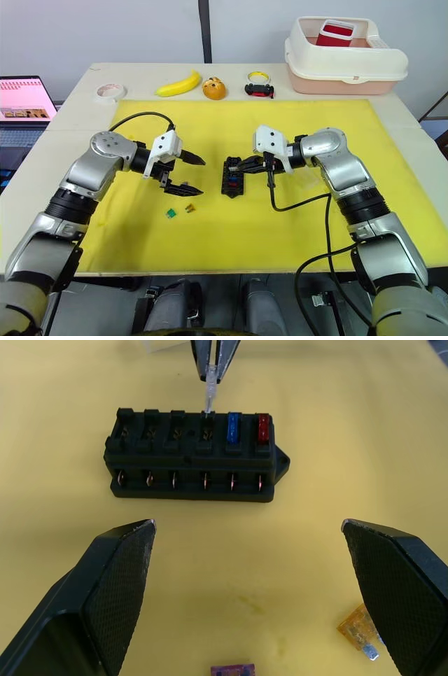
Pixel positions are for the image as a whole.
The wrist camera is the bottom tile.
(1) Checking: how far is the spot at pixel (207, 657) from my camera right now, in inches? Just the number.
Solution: 4.6
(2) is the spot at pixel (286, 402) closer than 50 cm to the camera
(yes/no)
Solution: yes
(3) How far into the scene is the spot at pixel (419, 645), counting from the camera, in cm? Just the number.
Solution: 6.3
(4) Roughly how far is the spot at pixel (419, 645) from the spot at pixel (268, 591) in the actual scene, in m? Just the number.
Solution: 0.073
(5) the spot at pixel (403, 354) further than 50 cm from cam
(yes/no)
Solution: no
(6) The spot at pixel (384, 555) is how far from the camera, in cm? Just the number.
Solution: 7.5
